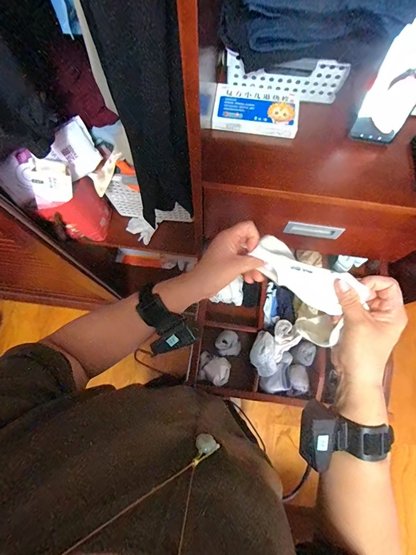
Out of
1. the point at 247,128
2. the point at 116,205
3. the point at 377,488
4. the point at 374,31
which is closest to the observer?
the point at 377,488

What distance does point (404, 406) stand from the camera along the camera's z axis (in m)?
1.24

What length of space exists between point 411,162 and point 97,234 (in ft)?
2.36

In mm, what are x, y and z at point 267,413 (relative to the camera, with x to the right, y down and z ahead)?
(251, 574, 1200)

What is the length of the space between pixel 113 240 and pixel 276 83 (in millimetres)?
569

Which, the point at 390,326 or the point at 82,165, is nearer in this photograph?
the point at 390,326

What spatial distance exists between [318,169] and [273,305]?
0.957 ft

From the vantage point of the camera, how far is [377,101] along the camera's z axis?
0.44m

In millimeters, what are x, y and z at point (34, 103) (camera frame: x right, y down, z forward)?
(-321, -321, 526)

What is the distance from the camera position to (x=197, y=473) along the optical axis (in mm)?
261

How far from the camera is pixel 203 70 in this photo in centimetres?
47.2

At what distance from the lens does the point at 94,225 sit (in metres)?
0.75

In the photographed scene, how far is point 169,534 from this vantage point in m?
0.21

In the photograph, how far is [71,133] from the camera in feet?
1.84

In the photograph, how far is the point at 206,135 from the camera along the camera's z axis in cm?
50.8

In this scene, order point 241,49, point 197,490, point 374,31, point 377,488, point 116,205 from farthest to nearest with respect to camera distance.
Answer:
point 116,205
point 241,49
point 374,31
point 377,488
point 197,490

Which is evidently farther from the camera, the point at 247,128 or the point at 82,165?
the point at 82,165

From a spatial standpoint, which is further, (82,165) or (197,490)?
(82,165)

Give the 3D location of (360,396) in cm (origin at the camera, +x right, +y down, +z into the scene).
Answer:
(16.2, 12.6, 30.3)

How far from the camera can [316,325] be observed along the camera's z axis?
0.38m

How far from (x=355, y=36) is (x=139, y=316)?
483 millimetres

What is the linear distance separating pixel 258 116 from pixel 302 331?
37.0 centimetres

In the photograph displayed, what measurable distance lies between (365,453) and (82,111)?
71.8 centimetres
